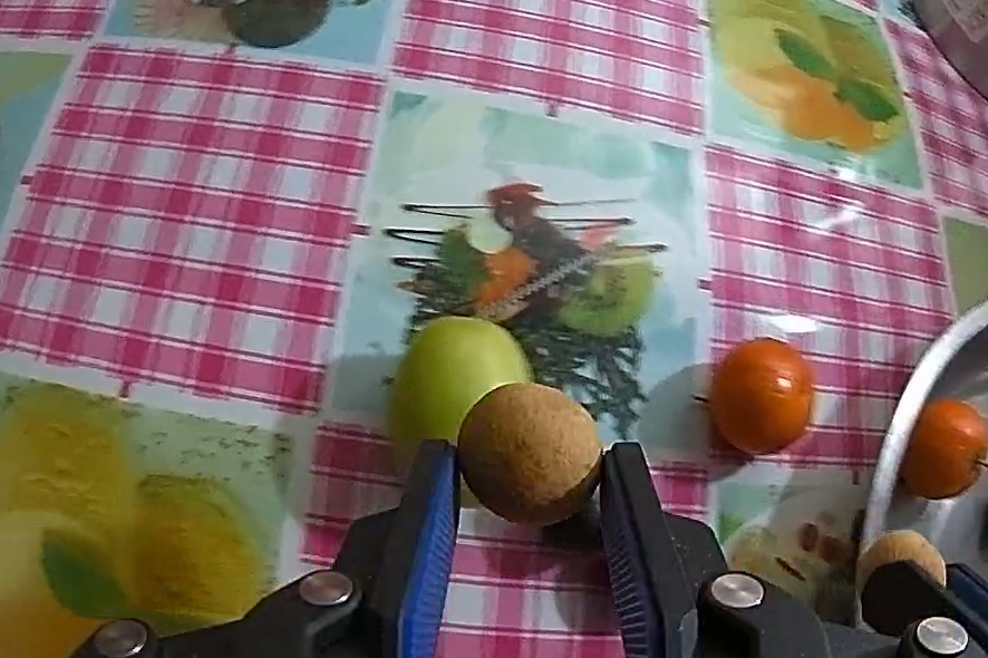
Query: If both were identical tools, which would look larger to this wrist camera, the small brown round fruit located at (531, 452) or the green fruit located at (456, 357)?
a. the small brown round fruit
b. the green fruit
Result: a
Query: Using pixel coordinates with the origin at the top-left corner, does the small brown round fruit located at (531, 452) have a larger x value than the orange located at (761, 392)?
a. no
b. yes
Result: a
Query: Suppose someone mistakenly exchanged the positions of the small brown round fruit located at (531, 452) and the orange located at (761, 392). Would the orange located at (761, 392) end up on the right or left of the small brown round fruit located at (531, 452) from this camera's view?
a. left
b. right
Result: a
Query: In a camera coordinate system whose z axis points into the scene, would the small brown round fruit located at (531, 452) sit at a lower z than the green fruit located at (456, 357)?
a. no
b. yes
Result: b
